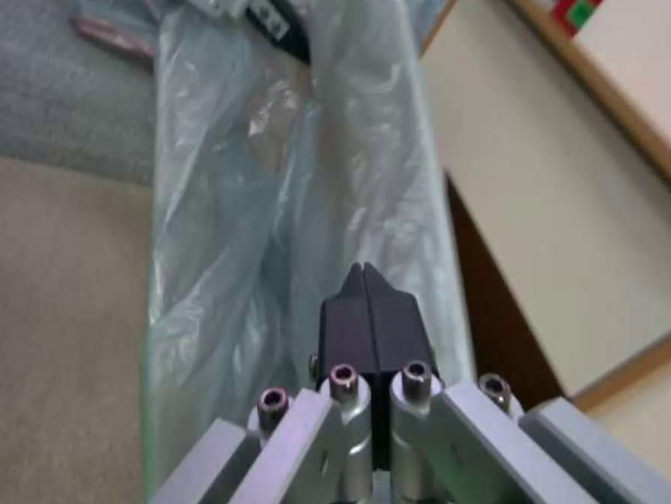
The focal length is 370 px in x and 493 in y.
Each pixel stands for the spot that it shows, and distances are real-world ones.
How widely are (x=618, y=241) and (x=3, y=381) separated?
593 millimetres

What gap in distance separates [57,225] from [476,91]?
0.54 meters

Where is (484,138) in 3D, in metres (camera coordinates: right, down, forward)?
(0.184, -0.106, 0.450)

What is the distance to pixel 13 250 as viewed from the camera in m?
0.41

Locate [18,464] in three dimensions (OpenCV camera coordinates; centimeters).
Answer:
(-28.7, 14.4, 33.1)

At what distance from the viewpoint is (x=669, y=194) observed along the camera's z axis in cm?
30.7

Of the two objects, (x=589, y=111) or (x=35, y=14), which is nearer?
(x=589, y=111)

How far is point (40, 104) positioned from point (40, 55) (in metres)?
0.08

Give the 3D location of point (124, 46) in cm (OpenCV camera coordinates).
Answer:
(-36.4, -26.6, 62.7)

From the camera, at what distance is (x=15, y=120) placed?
0.48 m

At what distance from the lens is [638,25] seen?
2.012 ft

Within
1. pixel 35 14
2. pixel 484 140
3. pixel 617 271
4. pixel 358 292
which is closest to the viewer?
pixel 358 292

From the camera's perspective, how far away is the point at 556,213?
382 mm

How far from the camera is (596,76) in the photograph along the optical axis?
0.34 metres

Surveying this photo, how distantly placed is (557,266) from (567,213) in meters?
0.04

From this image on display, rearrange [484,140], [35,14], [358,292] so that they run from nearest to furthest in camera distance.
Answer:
[358,292], [484,140], [35,14]

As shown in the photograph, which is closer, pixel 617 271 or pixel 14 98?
pixel 617 271

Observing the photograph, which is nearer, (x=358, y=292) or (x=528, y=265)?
(x=358, y=292)

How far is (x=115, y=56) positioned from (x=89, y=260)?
32.4cm

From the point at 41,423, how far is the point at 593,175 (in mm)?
567

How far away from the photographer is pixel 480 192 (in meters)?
0.45

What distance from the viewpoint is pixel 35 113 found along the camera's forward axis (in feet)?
1.64

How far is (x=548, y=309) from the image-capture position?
38.8 cm
